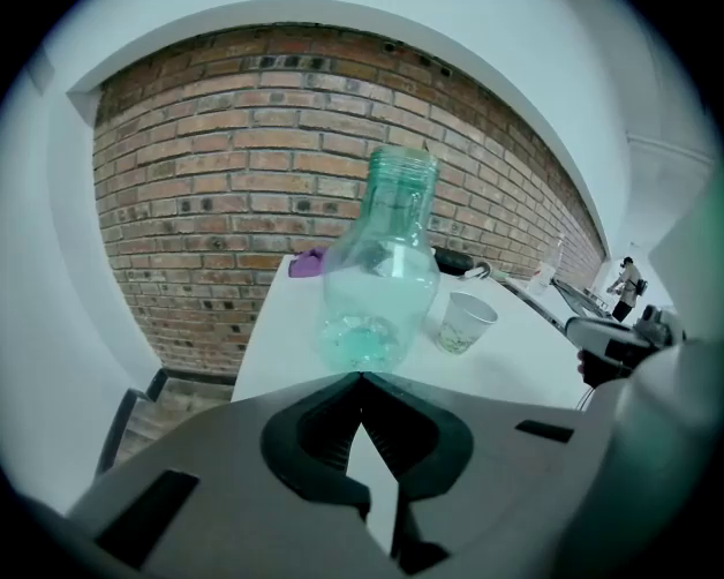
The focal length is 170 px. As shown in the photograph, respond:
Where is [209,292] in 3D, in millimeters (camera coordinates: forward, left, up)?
(503, 545, -10)

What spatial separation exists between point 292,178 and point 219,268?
36.7cm

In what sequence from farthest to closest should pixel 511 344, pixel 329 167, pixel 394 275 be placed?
1. pixel 329 167
2. pixel 511 344
3. pixel 394 275

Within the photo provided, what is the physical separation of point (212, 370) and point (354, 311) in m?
1.061

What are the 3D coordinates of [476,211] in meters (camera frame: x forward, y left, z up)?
(0.569, -0.441, 0.299)

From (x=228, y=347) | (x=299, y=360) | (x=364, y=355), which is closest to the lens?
(x=364, y=355)

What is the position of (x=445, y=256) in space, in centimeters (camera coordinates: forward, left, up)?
(54.1, -27.7, 10.9)

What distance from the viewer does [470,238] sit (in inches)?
24.61

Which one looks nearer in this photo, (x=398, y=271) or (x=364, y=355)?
(x=398, y=271)

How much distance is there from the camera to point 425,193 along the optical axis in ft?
0.420

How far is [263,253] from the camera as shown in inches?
19.11

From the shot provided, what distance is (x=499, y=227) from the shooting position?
0.630 meters

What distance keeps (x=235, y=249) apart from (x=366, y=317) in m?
0.516

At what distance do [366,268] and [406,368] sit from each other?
0.158 metres

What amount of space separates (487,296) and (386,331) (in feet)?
1.501

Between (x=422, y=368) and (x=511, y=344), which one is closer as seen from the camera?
(x=422, y=368)

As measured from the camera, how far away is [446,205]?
0.536 metres

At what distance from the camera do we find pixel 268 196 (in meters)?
0.409

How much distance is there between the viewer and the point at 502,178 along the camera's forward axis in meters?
0.512

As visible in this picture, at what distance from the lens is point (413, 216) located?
13.4cm

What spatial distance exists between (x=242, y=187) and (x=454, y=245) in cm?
73.7

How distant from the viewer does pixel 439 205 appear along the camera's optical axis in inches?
20.92

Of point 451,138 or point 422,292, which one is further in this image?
point 451,138
